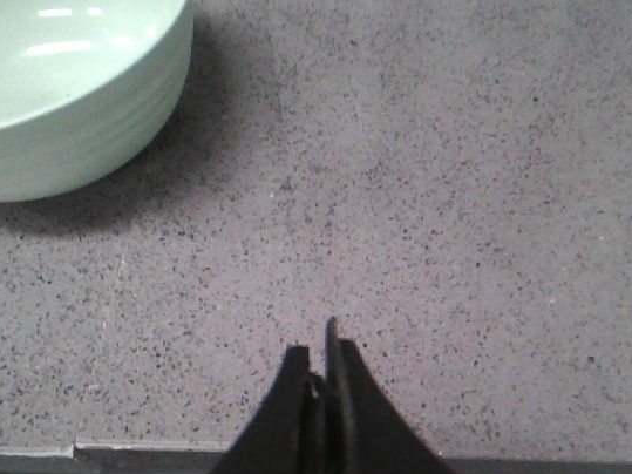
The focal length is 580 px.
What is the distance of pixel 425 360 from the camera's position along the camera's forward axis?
0.27m

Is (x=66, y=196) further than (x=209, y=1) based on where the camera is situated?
No

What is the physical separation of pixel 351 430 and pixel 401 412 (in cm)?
18.4

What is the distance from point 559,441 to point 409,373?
67 millimetres

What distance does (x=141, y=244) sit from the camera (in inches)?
12.08

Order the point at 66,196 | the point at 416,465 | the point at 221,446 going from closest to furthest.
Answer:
1. the point at 416,465
2. the point at 221,446
3. the point at 66,196

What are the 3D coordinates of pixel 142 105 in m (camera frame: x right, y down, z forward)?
(-0.080, -0.061, 0.267)

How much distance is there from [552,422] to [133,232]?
0.737ft

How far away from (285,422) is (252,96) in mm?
309

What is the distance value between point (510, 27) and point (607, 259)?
18.8 cm

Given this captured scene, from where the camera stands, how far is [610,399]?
0.843 feet

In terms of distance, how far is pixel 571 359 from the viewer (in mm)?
268

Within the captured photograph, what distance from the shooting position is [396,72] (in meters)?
0.38

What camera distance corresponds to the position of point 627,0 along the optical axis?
0.41 meters

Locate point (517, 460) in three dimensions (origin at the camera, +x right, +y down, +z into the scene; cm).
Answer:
(8.4, 9.3, 24.4)

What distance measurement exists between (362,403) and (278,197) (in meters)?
0.24

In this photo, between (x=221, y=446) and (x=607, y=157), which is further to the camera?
(x=607, y=157)

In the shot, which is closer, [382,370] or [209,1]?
[382,370]

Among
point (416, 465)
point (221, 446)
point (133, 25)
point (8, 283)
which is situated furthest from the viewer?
point (133, 25)

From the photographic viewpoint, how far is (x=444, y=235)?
306 mm

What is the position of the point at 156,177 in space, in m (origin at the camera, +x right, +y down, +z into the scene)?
(-0.092, -0.034, 0.332)

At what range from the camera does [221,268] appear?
11.71 inches

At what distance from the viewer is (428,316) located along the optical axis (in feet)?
0.92
